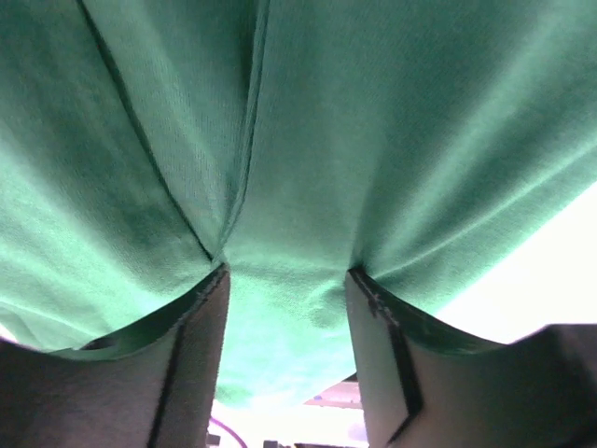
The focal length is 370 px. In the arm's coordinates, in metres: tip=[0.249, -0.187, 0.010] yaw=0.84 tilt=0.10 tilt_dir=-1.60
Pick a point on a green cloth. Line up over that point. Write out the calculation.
Green cloth: pixel (295, 142)
Spot straight below the gripper: (291, 270)
Offset right in the picture ≈ 0.001 m
Offset up in the picture ≈ 0.062 m
Picture right, in the arm's axes = (cos(yaw), sin(yaw)) = (cos(0.84), sin(0.84)) = (0.667, 0.745)
Picture up, in the arm's axes = (-sin(yaw), cos(yaw)) = (-0.745, 0.667)
Move = offset right × picture right + offset up × picture up = 0.001 × (0.667, 0.745) + 0.062 × (-0.745, 0.667) = (-0.046, 0.042) m
Goal = tip + move = (0.249, -0.187) + (-0.046, 0.042) = (0.203, -0.145) m
Length of the move = √((-0.046)² + 0.042²) = 0.062 m
Lined up to begin with (within 0.02 m)? 0.062 ≥ 0.02, so no
